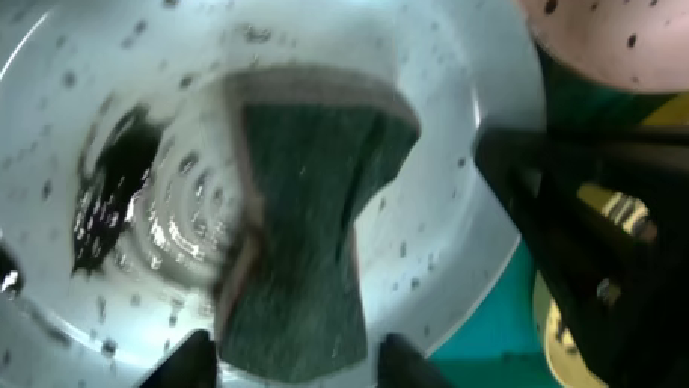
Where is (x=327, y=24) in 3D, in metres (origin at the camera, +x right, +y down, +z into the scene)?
(-0.005, -0.049, 0.140)

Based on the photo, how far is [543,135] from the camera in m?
0.161

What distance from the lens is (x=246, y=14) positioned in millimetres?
130

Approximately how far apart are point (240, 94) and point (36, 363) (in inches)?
4.35

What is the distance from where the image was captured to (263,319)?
0.148 m

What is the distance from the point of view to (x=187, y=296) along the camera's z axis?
6.68 inches

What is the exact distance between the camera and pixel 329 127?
0.402 feet

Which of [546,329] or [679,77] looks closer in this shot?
[679,77]

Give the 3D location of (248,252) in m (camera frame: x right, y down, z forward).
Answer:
(-0.031, 0.019, 0.155)

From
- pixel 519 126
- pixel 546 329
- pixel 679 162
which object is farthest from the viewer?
pixel 546 329

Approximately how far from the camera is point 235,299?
0.152 metres

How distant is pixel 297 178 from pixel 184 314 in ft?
0.261

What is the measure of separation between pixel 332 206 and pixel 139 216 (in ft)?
0.206

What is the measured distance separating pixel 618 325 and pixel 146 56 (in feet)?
0.466

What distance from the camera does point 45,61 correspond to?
11.8cm

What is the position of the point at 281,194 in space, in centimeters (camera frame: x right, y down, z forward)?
(-1.7, 0.0, 13.1)

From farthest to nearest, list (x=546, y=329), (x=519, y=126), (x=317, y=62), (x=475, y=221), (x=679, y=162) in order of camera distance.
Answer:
(x=546, y=329), (x=475, y=221), (x=519, y=126), (x=317, y=62), (x=679, y=162)

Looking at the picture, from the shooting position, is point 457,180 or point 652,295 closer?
point 652,295

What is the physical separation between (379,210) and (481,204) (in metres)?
0.040

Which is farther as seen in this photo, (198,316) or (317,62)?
(198,316)

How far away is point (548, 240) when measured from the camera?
0.509 feet

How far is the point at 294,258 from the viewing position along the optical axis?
139 millimetres
